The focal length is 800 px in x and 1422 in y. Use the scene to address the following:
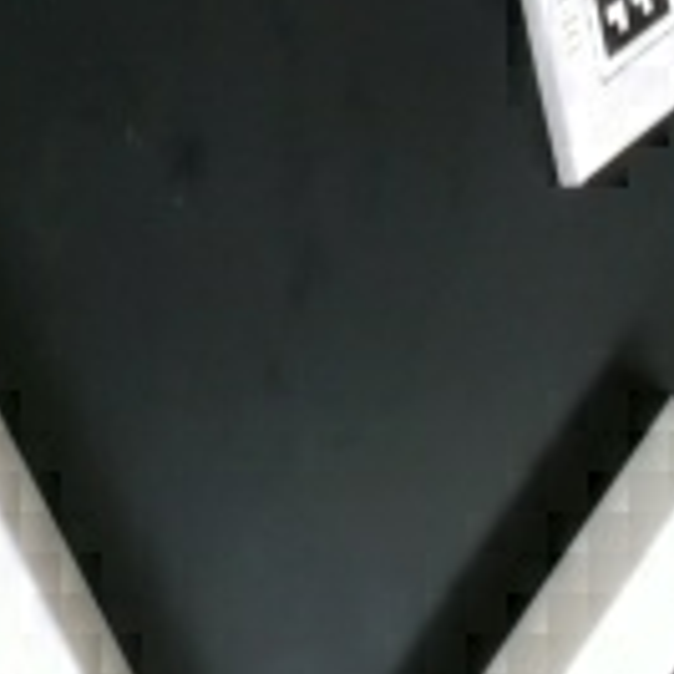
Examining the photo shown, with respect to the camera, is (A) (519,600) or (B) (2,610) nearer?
(B) (2,610)

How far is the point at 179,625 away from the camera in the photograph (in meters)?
0.223

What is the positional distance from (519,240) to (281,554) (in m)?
0.086

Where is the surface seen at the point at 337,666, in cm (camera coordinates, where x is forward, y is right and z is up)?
(23.0, 0.0, -5.4)

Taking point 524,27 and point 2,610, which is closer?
point 2,610

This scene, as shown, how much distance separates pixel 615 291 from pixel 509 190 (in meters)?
0.037

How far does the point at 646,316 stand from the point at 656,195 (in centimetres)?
2.0

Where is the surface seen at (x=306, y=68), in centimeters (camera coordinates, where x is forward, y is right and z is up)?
(22.1, -0.8, 4.1)

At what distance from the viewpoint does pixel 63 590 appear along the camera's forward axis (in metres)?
0.200

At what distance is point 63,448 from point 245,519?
0.164 feet

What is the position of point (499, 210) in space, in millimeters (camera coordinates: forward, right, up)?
(231, 47, 21)

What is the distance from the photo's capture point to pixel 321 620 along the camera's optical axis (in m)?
0.229

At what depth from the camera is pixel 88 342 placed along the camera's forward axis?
0.216 m

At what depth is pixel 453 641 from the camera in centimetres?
23.5

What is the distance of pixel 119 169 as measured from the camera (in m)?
0.215

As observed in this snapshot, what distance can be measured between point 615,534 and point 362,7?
0.109m

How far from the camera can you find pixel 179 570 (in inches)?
8.77

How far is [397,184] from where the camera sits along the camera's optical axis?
226 millimetres

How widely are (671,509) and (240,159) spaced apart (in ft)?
0.416

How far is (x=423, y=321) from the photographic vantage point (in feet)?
0.751
